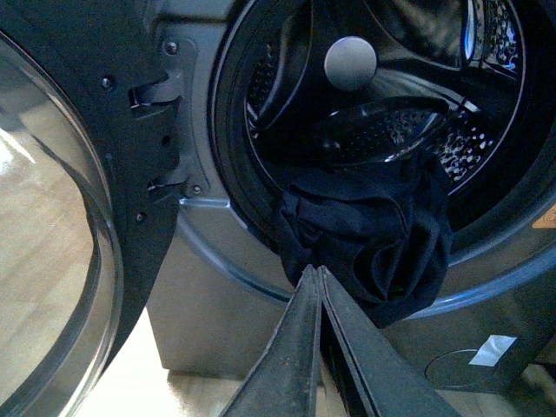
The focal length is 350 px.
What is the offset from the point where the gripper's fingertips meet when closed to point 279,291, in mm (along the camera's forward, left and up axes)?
(389, 8, -92)

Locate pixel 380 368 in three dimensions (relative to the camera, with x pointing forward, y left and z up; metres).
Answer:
(0.063, -0.019, -0.028)

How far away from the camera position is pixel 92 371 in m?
0.273

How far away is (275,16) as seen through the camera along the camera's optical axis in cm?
29.8

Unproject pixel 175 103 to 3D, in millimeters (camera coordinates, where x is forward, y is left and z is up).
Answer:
(332, 99, 105)

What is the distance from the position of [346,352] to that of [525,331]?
59.9cm

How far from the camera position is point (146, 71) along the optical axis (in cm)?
27.8

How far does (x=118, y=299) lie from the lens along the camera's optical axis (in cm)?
26.3

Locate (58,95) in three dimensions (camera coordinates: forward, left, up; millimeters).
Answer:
(216, 138, 74)

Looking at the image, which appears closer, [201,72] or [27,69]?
[27,69]

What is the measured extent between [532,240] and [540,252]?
0.085 feet

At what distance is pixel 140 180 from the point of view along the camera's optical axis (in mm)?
308

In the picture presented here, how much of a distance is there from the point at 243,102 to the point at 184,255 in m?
0.215

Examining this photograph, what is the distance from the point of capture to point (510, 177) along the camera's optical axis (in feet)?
1.328

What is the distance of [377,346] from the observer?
6.8 cm

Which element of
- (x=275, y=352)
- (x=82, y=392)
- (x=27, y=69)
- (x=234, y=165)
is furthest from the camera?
(x=234, y=165)

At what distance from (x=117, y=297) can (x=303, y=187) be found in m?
0.256

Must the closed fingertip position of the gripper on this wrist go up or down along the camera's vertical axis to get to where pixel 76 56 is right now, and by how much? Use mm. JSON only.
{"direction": "up", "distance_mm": 120}

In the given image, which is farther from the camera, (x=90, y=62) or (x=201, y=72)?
(x=201, y=72)

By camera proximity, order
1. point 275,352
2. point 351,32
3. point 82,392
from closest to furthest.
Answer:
point 275,352, point 82,392, point 351,32

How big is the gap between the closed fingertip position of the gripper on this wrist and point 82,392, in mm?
264

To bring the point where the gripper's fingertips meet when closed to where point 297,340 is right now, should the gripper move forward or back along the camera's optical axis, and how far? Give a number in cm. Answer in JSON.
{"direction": "back", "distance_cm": 3.3}

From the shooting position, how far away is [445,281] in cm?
47.5

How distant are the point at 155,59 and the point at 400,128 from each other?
61.1 centimetres

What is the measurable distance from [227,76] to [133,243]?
181mm

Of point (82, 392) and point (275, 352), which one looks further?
point (82, 392)

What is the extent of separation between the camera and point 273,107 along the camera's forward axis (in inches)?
30.54
